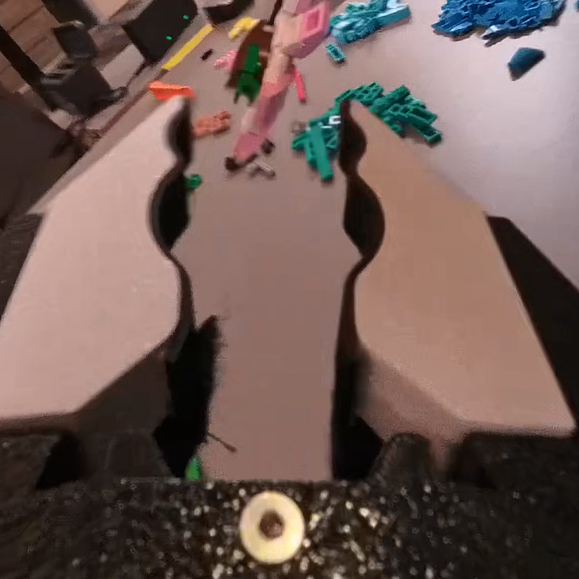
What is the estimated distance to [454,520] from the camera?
0.058m

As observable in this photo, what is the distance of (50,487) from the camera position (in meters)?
0.065

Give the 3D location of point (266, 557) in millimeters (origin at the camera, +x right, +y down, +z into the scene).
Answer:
(-3, 24, 58)

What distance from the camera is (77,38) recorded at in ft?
1.788

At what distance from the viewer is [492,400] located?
0.072 meters

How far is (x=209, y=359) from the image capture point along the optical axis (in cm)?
27.1

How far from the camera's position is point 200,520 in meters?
0.057

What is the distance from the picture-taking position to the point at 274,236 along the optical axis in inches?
11.97

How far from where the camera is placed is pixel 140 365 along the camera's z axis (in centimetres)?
7.2

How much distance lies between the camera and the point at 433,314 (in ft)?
0.262

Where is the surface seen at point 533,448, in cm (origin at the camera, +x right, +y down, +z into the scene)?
(2.7, 1.6, 6.8)

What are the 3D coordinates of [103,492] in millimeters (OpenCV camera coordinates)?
(-19, 18, 58)
